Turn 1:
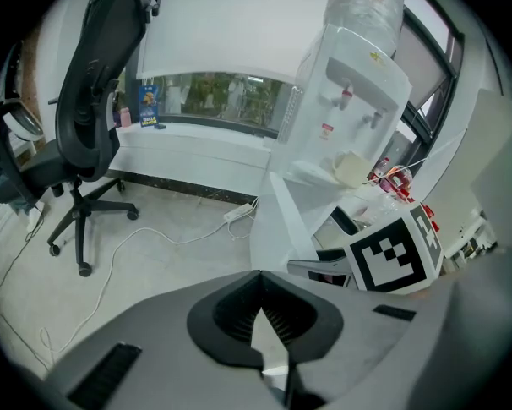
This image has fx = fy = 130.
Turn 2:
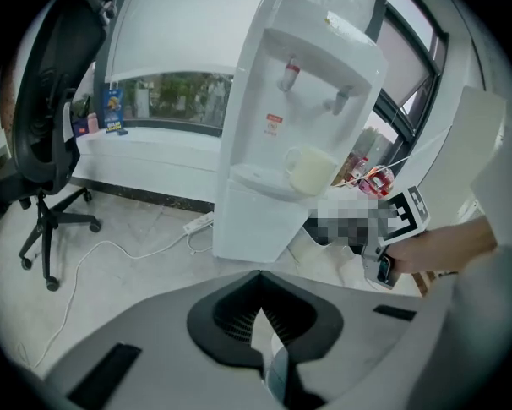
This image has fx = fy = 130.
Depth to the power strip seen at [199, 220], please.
0.665 metres.
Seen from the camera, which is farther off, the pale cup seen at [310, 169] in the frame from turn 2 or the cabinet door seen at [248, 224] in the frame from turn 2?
The cabinet door.
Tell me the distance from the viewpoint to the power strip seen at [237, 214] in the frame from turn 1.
0.734 metres.
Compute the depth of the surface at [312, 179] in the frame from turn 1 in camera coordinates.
0.363 metres.
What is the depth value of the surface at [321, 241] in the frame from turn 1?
0.734 metres.
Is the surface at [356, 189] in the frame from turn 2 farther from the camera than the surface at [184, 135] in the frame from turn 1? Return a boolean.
True
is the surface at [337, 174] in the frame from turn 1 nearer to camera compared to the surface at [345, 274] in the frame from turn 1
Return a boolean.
False
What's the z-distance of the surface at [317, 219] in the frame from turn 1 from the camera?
0.549 metres.
